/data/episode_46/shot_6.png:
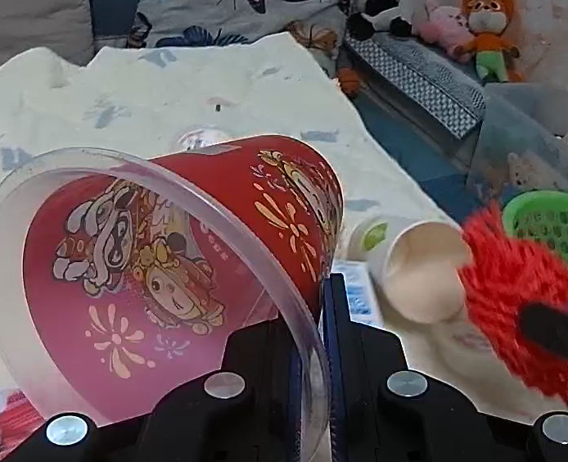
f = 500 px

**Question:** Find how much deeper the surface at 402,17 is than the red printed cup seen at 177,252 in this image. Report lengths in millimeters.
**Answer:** 1158 millimeters

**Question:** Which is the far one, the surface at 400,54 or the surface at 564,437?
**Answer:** the surface at 400,54

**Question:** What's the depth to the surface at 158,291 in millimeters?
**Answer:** 147 millimeters

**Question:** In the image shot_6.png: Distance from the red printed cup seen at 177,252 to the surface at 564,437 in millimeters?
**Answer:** 116 millimeters

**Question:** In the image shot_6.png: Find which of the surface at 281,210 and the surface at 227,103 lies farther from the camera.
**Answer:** the surface at 227,103

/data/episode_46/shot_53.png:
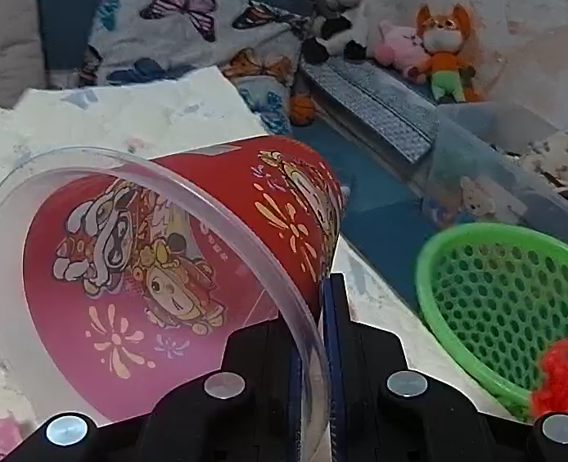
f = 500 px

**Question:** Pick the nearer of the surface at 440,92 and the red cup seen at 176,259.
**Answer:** the red cup seen at 176,259

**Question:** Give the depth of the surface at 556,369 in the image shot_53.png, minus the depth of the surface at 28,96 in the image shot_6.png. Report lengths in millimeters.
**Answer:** -279 millimeters

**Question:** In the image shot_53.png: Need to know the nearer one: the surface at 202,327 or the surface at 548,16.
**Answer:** the surface at 202,327

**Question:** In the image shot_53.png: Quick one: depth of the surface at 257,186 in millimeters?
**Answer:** 118 millimeters

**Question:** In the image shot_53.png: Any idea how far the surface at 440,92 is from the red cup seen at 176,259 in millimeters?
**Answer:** 1222 millimeters

